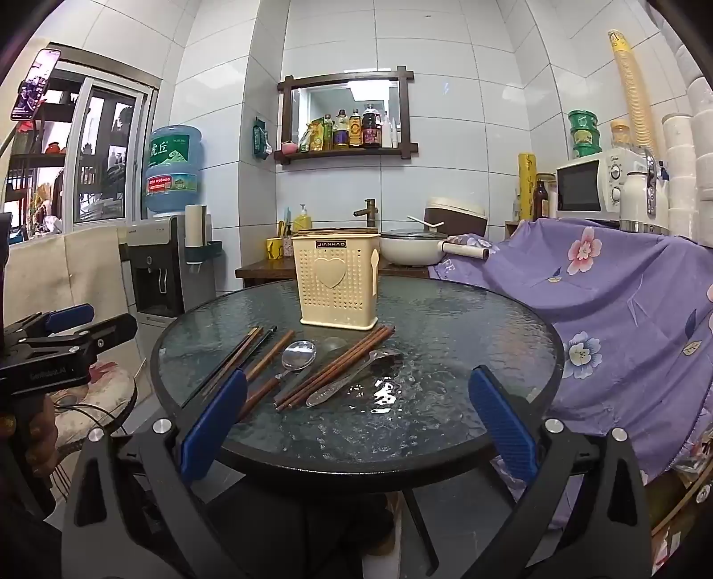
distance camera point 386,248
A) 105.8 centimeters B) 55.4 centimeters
A
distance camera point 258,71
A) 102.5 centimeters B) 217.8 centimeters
A
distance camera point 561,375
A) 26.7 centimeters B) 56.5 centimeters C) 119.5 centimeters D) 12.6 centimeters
A
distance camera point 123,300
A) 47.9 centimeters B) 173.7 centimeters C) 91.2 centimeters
C
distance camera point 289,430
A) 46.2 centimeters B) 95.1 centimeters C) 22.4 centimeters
C
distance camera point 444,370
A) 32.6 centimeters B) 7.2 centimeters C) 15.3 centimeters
A
